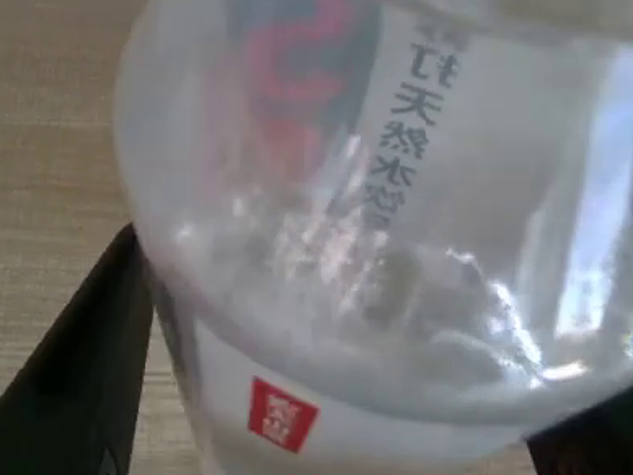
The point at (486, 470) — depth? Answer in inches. approx. 7.3 in
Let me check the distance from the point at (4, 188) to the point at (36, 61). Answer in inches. approx. 2.7 in
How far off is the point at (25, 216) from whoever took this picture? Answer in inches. approx. 7.3 in
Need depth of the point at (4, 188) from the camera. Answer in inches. approx. 7.4 in
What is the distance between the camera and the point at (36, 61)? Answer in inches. approx. 8.8 in
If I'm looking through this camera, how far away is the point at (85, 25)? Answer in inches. approx. 9.6 in
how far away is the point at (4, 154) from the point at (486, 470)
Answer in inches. approx. 8.4 in
